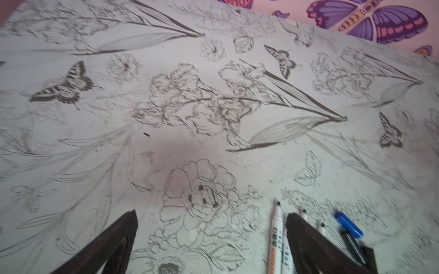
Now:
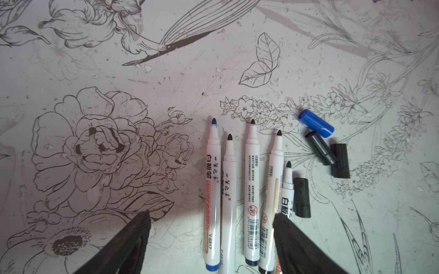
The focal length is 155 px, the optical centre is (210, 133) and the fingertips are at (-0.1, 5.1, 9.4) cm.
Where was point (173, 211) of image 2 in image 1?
[243, 266]
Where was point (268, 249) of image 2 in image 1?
out of view
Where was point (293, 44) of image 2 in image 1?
[329, 162]
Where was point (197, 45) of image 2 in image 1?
[269, 149]
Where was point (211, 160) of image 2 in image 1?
[276, 232]
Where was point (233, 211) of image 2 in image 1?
out of view
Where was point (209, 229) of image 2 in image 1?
out of view
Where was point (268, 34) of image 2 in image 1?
[313, 152]
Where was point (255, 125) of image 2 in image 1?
[306, 214]
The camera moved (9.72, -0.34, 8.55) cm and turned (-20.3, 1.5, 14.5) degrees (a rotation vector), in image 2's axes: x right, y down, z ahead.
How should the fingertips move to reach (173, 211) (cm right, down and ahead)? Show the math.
Match in image 1: (243, 266)
Lens distortion: small
Corrected for the turn = (243, 266) rotated by (20.3, -1.5, -14.5) degrees = (253, 181)
Shift in x = 253 - 173 = 80 px
Pixels from centre = 253 - 210 = 43 px
Depth = (focal length * move right - pixels from centre * move ahead) / shift = (155 * 9.72 - 43 * 8.55) / 80 = (1506.6 - 367.65) / 80 = 1138.95 / 80 = 14.2 cm
Right of the camera ≈ -3.5 cm
Down from the camera ≈ 6.7 cm
From the fingertips = (right, down, depth) - fingertips = (-3.5, 6.7, 14.2) - (-0.1, 5.1, 9.4) = (-3.4, 1.6, 4.8) cm
Is that point where the fingertips would close? no
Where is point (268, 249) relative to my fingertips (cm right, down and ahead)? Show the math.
Match in image 1: out of view, so can't triangulate
Estimated depth ≈ 14.3 cm
Right of the camera ≈ 5.4 cm
Down from the camera ≈ 10.1 cm
From the fingertips = (right, down, depth) - fingertips = (5.4, 10.1, 14.3) - (-0.1, 5.1, 9.4) = (5.5, 5.0, 4.9) cm
Is that point where the fingertips would close? no
